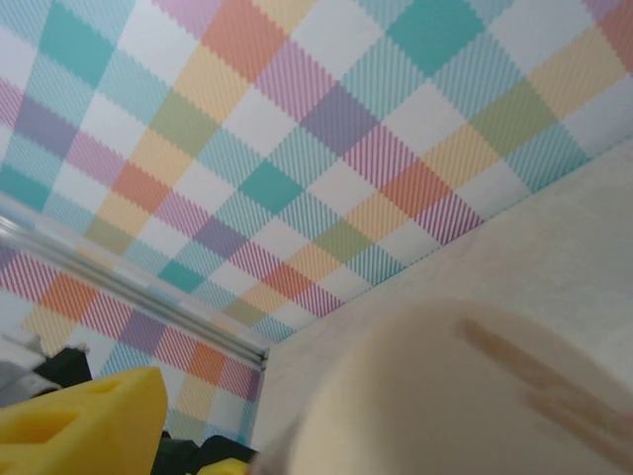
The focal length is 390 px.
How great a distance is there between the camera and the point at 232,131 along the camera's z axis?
2.010 ft

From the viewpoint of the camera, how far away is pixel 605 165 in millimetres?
535

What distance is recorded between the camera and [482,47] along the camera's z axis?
49.0 cm

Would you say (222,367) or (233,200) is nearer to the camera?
(233,200)

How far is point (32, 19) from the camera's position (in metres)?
0.533

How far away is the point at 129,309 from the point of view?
907mm

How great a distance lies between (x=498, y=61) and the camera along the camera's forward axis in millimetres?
499

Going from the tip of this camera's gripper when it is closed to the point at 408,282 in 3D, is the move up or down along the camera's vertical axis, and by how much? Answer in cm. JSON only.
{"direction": "down", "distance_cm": 4.6}

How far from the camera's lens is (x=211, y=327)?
3.268ft

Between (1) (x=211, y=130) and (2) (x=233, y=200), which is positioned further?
(2) (x=233, y=200)

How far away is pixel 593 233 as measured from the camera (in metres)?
0.495

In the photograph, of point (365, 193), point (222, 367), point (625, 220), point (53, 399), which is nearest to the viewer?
point (53, 399)

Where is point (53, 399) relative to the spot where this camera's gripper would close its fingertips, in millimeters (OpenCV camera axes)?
(-51, -4, -19)

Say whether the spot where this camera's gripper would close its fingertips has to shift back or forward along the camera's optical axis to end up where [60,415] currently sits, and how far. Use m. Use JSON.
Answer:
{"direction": "back", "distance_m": 0.023}

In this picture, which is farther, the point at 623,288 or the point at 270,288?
the point at 270,288

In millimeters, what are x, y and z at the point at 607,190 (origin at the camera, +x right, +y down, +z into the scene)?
(394, -65, 513)

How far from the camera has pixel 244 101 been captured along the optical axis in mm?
576

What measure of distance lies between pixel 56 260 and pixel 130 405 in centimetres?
92.6

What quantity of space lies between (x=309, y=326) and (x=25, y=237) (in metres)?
0.644

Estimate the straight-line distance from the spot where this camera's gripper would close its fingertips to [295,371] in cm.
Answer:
81.1

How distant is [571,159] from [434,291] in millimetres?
287

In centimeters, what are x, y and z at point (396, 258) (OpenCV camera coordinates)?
(16.5, 3.9, 76.3)

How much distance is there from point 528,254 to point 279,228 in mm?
421

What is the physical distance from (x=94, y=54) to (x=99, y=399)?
62.8 centimetres

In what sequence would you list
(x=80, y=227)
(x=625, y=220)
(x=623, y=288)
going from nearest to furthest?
1. (x=623, y=288)
2. (x=625, y=220)
3. (x=80, y=227)

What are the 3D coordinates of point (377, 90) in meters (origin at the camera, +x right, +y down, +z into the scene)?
(0.092, -0.208, 0.543)

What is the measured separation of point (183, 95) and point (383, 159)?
1.054 feet
